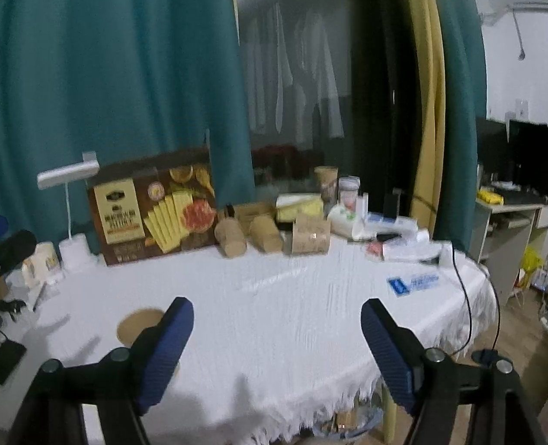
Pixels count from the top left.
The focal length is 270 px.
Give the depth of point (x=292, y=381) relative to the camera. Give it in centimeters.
31.5cm
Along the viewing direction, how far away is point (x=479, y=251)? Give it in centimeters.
106.0cm
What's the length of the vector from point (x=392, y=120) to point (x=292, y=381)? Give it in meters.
1.220m
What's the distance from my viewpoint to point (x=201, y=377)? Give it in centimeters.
32.1cm
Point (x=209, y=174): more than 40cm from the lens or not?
Yes
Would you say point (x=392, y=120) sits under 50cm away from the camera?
No
